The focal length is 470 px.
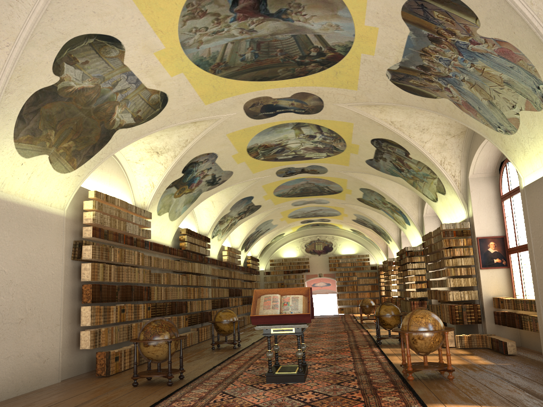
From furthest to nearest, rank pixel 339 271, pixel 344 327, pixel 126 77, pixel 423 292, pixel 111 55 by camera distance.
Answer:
pixel 339 271
pixel 344 327
pixel 423 292
pixel 126 77
pixel 111 55

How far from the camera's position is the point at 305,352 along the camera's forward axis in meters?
14.6

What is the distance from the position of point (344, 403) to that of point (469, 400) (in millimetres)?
2015

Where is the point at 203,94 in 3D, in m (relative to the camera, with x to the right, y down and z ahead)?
(-1.83, -3.18, 12.64)

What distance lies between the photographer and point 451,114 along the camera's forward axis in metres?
11.6

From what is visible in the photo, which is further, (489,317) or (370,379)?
(489,317)

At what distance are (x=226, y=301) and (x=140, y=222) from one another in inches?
485

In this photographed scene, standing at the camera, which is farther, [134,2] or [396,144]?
[396,144]

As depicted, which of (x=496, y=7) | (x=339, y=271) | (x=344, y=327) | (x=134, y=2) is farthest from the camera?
(x=339, y=271)

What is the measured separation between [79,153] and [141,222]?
13.9 feet

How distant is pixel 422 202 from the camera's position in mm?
22573

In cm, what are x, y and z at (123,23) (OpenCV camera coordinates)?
(-283, -361, 896)

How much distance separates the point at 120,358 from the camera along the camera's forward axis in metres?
12.3

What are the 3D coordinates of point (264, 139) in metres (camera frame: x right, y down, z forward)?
(-0.26, -2.68, 17.09)

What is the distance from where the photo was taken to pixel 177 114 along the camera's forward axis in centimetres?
1312

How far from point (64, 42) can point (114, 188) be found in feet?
22.6

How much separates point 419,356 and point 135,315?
27.6ft

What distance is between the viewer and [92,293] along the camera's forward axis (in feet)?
39.4

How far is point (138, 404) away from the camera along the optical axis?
8458 mm

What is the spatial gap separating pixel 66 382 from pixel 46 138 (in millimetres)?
5717

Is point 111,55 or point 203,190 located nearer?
point 111,55

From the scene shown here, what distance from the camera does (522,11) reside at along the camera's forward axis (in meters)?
7.31

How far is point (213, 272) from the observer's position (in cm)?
2418
